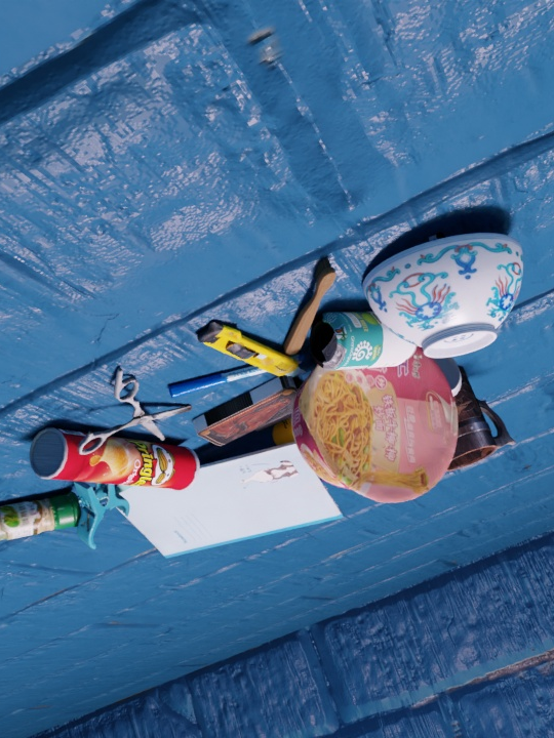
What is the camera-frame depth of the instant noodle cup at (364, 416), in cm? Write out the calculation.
Edges: (292, 425), (458, 425)
Real size parallel to the image plane ~ 17.2 cm
Size in the image = 458 - 292 = 166 px
Focal length ~ 940 px
Distance from the camera = focal length * real size / size in the image = 940 * 17.2 / 166 = 97.4 cm
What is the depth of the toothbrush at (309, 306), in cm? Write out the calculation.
Edges: (329, 261), (289, 355)
Real size parallel to the image plane ~ 9.3 cm
Size in the image = sqrt((329 - 289)**2 + (355 - 261)**2) = 102 px
Distance from the camera = focal length * real size / size in the image = 940 * 9.3 / 102 = 85.7 cm
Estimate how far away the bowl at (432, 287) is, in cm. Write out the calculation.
Edges: (361, 283), (521, 283)
Real size parallel to the image plane ~ 14.3 cm
Size in the image = 521 - 361 = 160 px
Distance from the camera = focal length * real size / size in the image = 940 * 14.3 / 160 = 84.0 cm
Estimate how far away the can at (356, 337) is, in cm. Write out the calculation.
Edges: (311, 351), (416, 347)
Real size parallel to the image plane ~ 10.1 cm
Size in the image = sqrt((416 - 311)**2 + (351 - 347)**2) = 105 px
Distance from the camera = focal length * real size / size in the image = 940 * 10.1 / 105 = 90.4 cm
